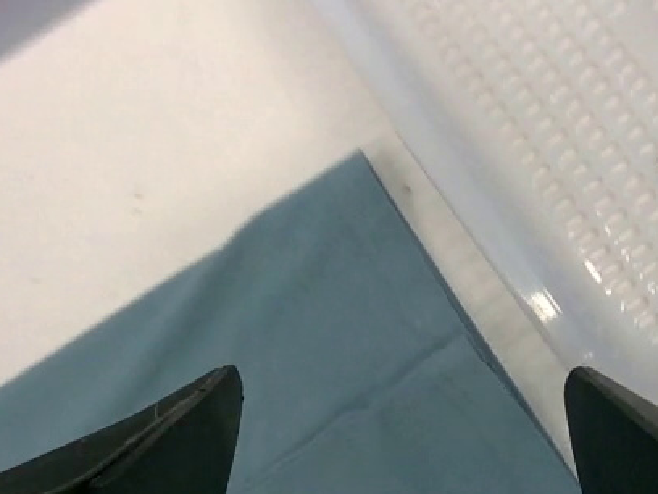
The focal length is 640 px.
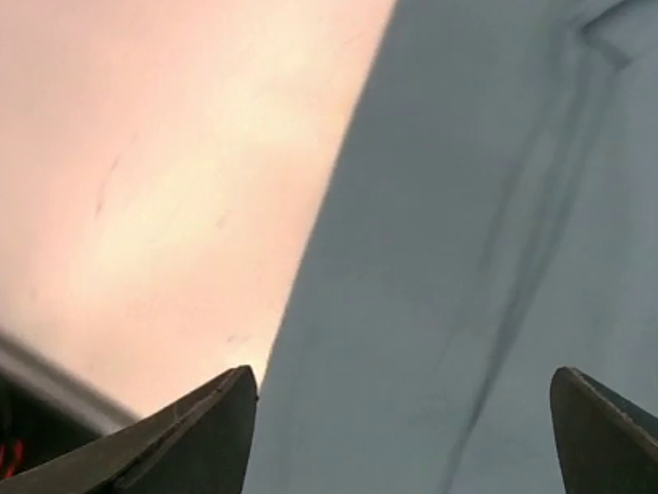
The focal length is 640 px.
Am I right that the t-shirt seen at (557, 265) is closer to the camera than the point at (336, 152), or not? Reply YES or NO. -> YES.
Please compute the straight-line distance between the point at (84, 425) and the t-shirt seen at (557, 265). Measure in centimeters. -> 33.5 centimeters.
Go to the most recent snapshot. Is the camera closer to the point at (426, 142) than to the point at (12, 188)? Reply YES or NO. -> YES.
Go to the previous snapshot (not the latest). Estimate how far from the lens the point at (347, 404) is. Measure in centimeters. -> 29.1 centimeters.
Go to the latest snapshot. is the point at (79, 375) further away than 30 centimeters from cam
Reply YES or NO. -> YES.
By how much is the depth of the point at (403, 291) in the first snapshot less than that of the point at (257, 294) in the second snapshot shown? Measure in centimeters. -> 13.3 centimeters.
